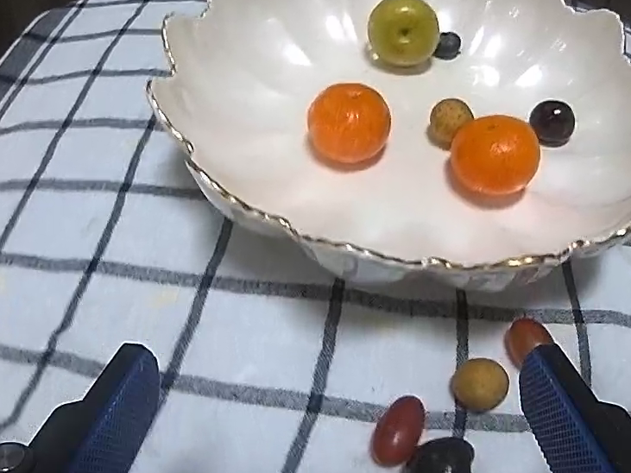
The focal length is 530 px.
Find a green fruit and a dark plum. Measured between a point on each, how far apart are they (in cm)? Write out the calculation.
Green fruit: pixel (402, 32), depth ≈ 32.4 cm
Dark plum: pixel (551, 122), depth ≈ 29.5 cm
Offset in the image plane ≈ 10.5 cm
Depth offset = 32.4 - 29.5 = 2.9 cm
Total distance = √(offset in the image plane² + depth offset²) = √(10.5² + 2.9²) = 10.9 cm
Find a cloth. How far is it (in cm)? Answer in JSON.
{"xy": [44, 243], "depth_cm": 25.1}
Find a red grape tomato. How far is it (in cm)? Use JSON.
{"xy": [398, 429], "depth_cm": 18.9}
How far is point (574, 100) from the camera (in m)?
0.317
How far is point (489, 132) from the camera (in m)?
0.259
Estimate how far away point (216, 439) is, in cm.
19.5
